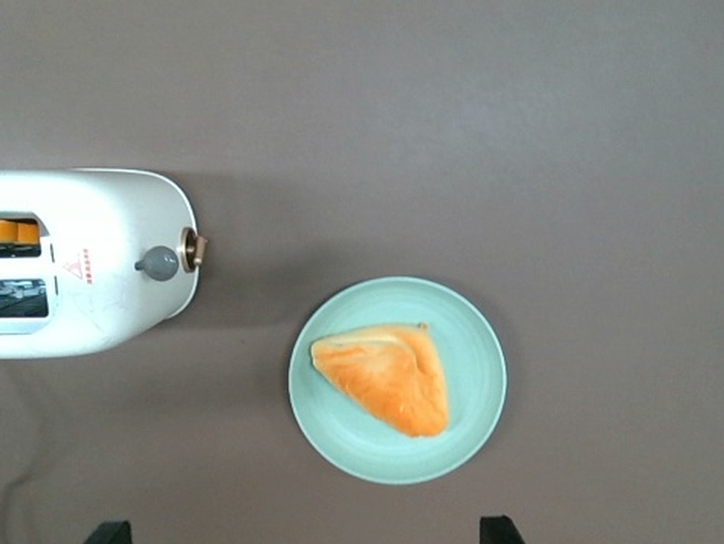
i need the depth for the point at x=677, y=375
No need to be exact. Say it as you would aloud. Twenty-two inches.
What is the distance between the camera and the point at x=714, y=148? No need to be exact. Say it as you would aloud. Twenty-one inches.
So how far away from us is the point at x=445, y=138 in this picture? No need to be exact. Say it as you would aloud. Twenty-one inches.
What's the range from the camera to the point at x=489, y=90? No need to be exact. Say it as you would aloud. Twenty-one inches.
the depth at the point at x=283, y=231? No need to be exact. Say it as you would aloud. Twenty-one inches.
What's the camera depth reading for the point at x=187, y=540? No need to be exact. Say it as you would aloud. Twenty-three inches.
